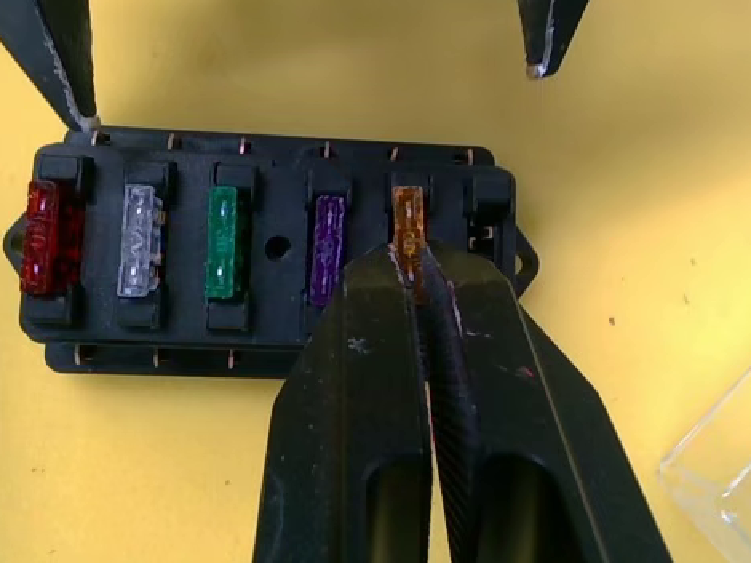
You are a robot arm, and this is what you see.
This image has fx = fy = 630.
<question>If I'm facing the camera, should I look to my left or right of the green fuse at (227,210) to find the red fuse at (53,239)?</question>
<answer>right</answer>
<question>If the red fuse at (53,239) had to be moved to sit on the centre marker, should it go left or right?</question>
<answer>right</answer>
<question>Would rotating the camera to the right push the green fuse at (227,210) further from the centre of view?</question>
<answer>yes</answer>
